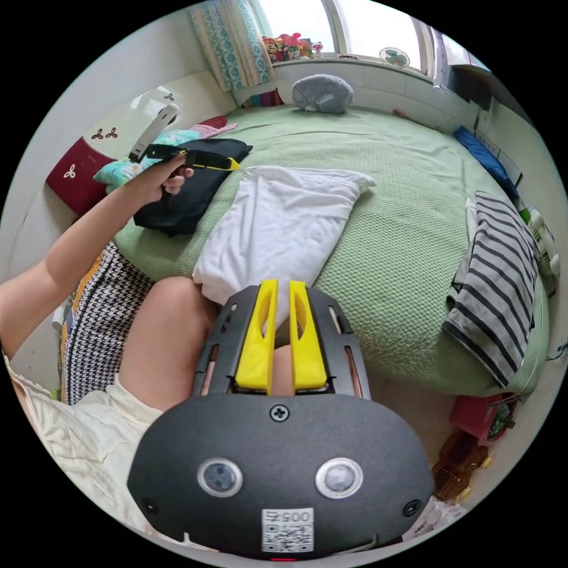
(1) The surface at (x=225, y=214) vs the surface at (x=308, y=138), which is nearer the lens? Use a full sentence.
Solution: Weighing the surface at (x=225, y=214) against the surface at (x=308, y=138) for camera distance, the nearer is the surface at (x=225, y=214).
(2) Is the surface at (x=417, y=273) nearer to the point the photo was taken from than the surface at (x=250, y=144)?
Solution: Yes
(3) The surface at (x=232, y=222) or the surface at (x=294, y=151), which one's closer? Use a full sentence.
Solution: Depth-wise, of the surface at (x=294, y=151) and the surface at (x=232, y=222), the nearer is the surface at (x=232, y=222).
